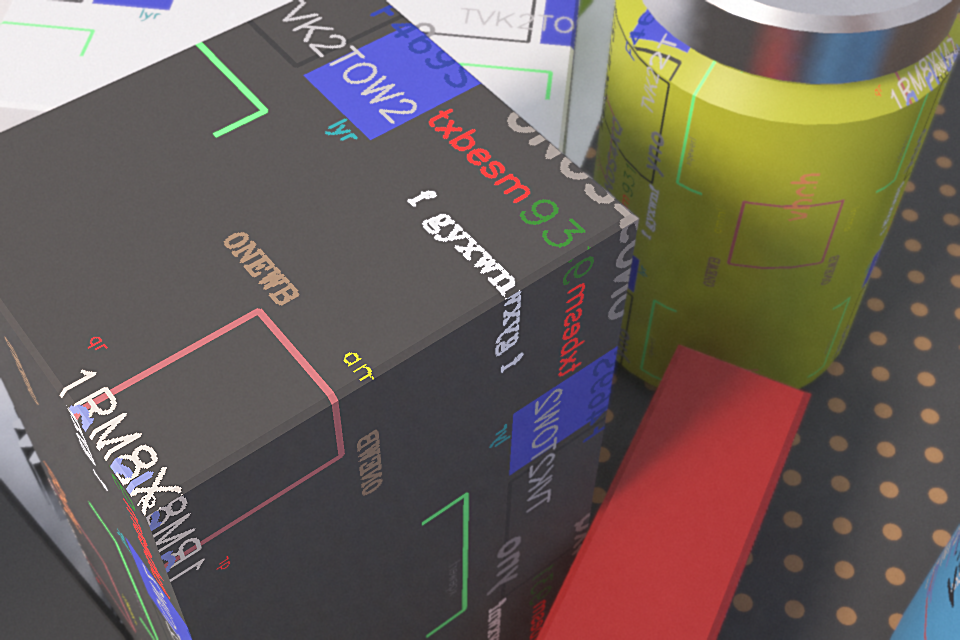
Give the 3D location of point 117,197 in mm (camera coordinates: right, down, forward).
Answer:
(-48, -16, 169)

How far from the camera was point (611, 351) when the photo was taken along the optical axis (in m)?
0.191

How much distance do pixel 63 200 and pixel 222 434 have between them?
0.044 meters

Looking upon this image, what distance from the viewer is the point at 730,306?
266mm

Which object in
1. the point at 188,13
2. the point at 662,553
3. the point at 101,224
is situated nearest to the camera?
the point at 101,224

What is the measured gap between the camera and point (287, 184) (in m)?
0.171

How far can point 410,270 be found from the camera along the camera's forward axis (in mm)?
162

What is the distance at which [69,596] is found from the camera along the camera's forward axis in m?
0.257

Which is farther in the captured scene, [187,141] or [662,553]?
[662,553]

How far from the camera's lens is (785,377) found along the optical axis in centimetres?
28.8

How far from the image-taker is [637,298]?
0.913 feet

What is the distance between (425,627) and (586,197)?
0.084 metres

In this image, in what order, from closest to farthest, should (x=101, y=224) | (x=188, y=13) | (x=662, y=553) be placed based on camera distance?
1. (x=101, y=224)
2. (x=662, y=553)
3. (x=188, y=13)

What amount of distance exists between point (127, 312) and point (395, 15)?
0.213 feet

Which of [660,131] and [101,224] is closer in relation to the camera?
[101,224]

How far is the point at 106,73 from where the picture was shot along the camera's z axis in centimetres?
25.7

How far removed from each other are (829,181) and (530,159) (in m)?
0.085

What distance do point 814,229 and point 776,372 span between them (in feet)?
0.156

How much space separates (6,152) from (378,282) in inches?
2.20

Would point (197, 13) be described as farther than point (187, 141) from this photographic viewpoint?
Yes

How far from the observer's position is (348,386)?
0.151 m

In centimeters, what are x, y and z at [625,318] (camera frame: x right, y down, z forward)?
(3.2, 0.0, 28.7)

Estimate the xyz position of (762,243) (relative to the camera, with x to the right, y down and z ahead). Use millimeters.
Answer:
(55, -15, 250)
